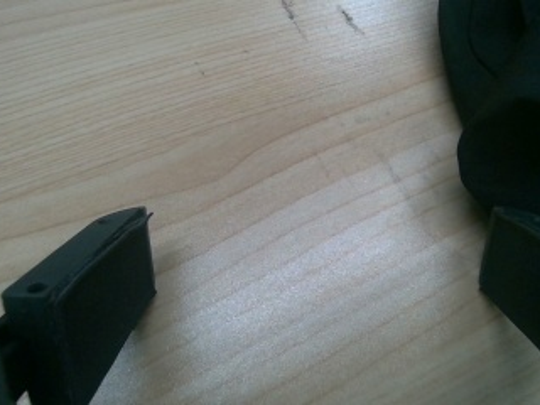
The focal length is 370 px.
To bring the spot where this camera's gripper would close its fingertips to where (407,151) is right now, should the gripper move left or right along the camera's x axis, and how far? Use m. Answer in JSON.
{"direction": "right", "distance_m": 0.033}

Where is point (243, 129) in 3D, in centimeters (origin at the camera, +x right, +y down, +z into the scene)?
(-0.9, -2.5, 12.3)

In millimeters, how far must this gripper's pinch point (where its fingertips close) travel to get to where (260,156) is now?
28

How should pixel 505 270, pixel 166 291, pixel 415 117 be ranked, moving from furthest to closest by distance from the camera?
pixel 415 117
pixel 166 291
pixel 505 270

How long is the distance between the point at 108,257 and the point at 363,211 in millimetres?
71

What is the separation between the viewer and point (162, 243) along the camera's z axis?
0.348ft

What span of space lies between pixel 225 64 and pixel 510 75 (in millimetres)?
93

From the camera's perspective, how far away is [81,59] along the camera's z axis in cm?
14.0

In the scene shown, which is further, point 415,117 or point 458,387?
point 415,117

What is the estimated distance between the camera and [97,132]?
0.409ft

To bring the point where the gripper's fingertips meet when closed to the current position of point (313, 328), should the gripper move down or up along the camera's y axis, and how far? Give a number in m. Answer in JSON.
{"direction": "down", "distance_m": 0.025}

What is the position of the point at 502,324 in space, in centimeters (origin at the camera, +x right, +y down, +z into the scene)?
(6.1, 3.2, 9.4)

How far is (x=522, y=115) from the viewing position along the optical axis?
0.080 m

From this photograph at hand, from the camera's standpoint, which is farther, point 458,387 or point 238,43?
point 238,43

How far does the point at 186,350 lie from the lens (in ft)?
0.305

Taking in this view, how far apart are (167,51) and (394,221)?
0.105 metres

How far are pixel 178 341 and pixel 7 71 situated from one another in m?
0.121

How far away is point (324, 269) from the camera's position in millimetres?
101

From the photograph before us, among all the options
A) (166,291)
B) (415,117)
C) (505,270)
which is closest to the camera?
(505,270)

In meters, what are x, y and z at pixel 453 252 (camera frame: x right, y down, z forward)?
(0.052, 0.014, 0.103)

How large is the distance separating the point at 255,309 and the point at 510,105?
7.8cm

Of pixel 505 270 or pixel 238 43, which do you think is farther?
pixel 238 43

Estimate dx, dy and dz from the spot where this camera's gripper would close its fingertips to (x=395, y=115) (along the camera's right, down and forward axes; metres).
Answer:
(0.031, -0.038, 0.012)

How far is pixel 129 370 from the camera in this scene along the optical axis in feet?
0.300

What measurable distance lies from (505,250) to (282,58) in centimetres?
10.0

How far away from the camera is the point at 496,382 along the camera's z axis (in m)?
0.088

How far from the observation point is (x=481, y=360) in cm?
9.0
